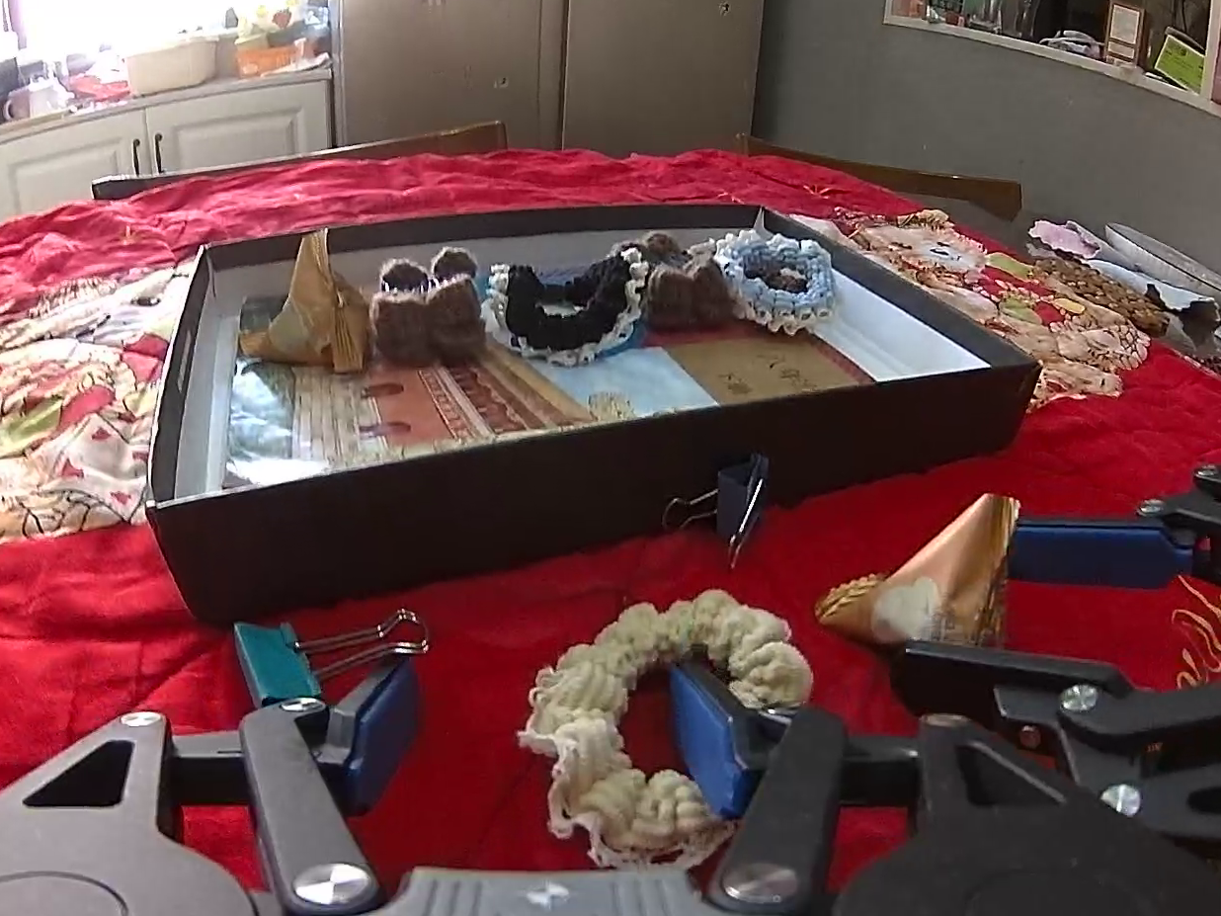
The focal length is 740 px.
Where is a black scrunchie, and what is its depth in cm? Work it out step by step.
Location: (599, 292)
Edges: (504, 311), (627, 300)
Span in pixels = √((627 - 504)² + (311 - 300)²) = 123 px
Physical span ≈ 5.0 cm
Distance = focal length × physical span / span in pixels = 740 × 5.0 / 123 = 30.1 cm
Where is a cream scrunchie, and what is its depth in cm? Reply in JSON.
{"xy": [637, 818], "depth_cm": 12.9}
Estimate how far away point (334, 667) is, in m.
0.17
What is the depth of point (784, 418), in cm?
20.9
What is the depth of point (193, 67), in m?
1.44
